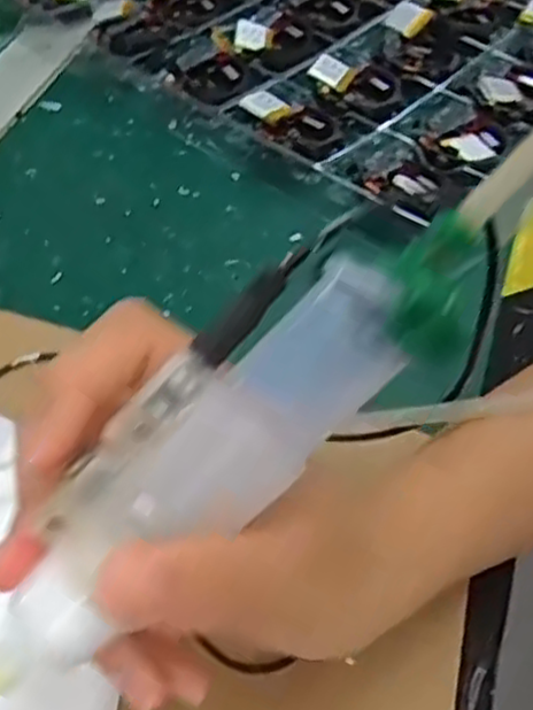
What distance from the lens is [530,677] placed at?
118.2 centimetres

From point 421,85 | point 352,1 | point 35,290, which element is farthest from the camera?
point 352,1

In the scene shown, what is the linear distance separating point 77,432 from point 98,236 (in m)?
0.240

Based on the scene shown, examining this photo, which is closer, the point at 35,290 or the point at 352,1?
the point at 35,290

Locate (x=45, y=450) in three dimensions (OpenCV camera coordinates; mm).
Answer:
(-51, 22, 180)

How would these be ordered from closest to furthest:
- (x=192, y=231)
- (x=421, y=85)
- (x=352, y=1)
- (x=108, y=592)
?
(x=108, y=592) < (x=192, y=231) < (x=421, y=85) < (x=352, y=1)

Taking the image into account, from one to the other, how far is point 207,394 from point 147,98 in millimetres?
342

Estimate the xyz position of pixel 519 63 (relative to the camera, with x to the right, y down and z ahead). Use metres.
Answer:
(0.144, -0.171, 0.519)

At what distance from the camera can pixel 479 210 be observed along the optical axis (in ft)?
0.616

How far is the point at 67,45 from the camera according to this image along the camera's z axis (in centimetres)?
50.8

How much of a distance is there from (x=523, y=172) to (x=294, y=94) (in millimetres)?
312

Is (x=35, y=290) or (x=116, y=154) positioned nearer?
(x=35, y=290)

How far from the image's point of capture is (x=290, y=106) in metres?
0.464

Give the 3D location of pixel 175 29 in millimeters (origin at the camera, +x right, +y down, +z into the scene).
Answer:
(-59, -203, 508)

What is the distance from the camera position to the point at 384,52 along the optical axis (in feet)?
1.701

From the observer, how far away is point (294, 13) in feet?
1.737

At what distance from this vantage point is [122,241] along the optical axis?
0.403 m

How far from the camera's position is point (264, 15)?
0.523m

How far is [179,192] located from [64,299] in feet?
0.318

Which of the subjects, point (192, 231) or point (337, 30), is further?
point (337, 30)

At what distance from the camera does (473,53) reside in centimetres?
52.9

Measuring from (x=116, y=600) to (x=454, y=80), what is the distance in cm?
42.3
